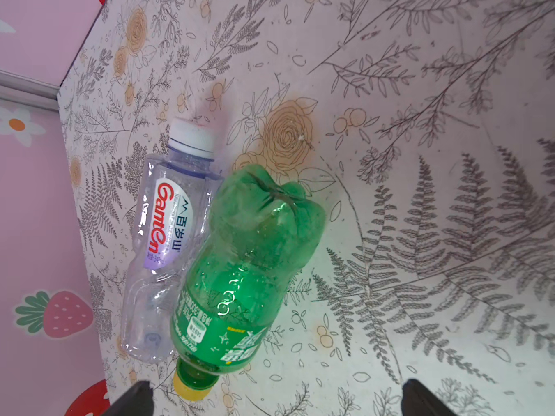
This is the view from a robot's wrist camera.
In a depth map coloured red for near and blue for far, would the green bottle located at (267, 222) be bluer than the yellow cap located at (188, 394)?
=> No.
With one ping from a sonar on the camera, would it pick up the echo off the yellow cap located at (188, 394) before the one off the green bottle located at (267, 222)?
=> No.
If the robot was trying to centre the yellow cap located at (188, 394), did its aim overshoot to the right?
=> Yes.
